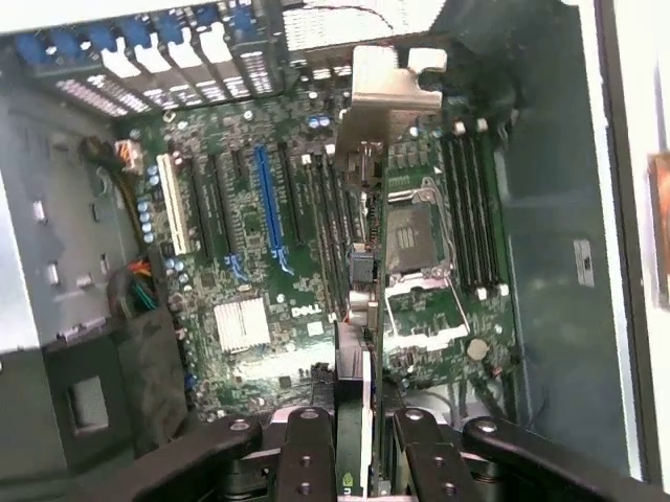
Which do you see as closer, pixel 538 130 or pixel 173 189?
pixel 538 130

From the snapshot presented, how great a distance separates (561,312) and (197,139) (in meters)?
0.328

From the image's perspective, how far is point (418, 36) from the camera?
0.331m

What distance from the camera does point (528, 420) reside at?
389mm

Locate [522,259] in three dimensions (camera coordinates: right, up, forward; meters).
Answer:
(0.163, -0.003, 0.355)

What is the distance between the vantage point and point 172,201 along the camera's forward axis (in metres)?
0.351

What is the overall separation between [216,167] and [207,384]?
197 millimetres

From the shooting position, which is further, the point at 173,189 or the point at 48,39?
the point at 173,189

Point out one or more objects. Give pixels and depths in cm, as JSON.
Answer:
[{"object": "blue clips", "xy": [137, 38], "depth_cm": 23.9}, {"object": "gpu", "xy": [357, 357], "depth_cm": 13.7}, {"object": "motherboard", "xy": [262, 313], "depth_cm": 36.6}]

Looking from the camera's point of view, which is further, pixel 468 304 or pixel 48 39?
pixel 468 304

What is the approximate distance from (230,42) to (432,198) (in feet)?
0.689

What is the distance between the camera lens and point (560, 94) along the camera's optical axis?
10.16 inches

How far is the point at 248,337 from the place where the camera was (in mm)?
367

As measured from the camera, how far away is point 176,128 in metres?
0.360

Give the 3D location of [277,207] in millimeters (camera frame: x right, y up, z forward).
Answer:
(-50, 43, 368)

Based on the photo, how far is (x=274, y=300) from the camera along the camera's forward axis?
0.374 metres

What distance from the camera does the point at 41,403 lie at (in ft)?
0.729

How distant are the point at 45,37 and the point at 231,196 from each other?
0.167m
